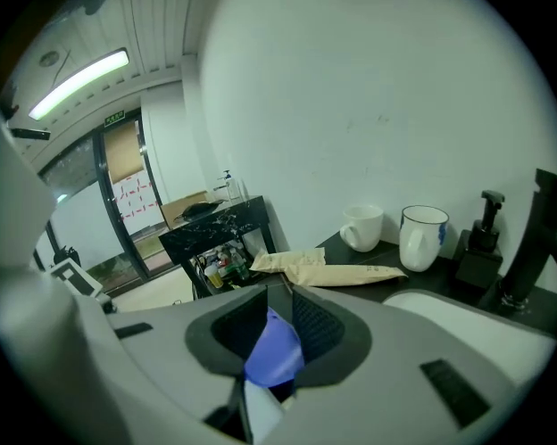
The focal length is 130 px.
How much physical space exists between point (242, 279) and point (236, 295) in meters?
0.85

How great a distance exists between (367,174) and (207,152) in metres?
1.62

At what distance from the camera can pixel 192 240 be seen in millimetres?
520

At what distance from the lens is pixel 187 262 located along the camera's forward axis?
0.54 meters

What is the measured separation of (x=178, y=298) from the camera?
1.19 m

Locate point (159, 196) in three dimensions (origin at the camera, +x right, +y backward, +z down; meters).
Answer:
(-1.612, -1.460, -0.345)

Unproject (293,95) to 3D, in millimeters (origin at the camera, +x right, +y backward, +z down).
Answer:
(41, -295, -358)

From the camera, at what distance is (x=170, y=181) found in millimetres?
1407

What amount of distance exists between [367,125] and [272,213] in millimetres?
548

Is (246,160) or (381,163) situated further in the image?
(246,160)

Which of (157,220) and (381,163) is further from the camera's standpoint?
(157,220)

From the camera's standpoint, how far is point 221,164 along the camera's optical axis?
124.3 cm

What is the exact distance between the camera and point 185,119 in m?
1.29

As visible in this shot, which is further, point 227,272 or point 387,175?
point 227,272

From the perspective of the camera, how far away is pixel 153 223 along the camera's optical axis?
159.4 centimetres

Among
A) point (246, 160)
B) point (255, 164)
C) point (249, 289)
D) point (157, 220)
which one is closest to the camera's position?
point (249, 289)

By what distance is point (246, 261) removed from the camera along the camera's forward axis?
3.294ft

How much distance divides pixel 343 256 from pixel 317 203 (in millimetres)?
189

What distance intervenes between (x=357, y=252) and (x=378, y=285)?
91 millimetres

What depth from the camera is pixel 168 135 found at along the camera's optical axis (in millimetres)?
1253

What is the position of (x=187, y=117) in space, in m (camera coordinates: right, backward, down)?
(-1.067, -1.158, -1.232)

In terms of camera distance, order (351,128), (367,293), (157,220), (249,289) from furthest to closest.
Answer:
(157,220), (351,128), (367,293), (249,289)

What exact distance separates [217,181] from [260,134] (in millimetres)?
1134
